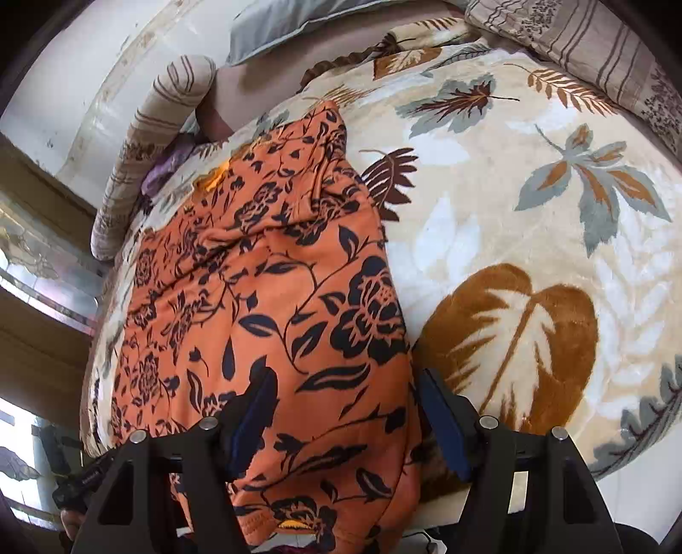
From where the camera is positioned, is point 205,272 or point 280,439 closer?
point 280,439

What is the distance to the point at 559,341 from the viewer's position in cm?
10.7

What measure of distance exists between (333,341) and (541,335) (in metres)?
0.124

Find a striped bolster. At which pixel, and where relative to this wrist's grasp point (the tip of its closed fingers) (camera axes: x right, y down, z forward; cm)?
(158, 141), offset (-47.1, -43.6, 30.8)

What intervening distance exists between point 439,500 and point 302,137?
0.400 metres

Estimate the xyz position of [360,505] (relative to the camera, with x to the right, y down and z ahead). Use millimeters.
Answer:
(8, 110, 110)

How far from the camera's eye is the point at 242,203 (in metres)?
0.295

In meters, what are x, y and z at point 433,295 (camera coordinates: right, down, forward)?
(0.053, -0.003, 0.153)

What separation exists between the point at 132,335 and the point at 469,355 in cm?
46.3

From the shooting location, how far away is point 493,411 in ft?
0.370

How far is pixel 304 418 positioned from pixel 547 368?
0.145 meters

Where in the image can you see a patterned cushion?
[597, 46]

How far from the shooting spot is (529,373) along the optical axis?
110mm

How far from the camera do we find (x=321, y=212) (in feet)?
0.744

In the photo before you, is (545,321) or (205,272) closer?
(545,321)

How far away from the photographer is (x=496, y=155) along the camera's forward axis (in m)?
0.173

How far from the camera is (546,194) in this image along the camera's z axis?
0.456 feet

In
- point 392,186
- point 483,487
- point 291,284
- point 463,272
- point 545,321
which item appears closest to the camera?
point 483,487

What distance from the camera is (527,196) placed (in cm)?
14.7
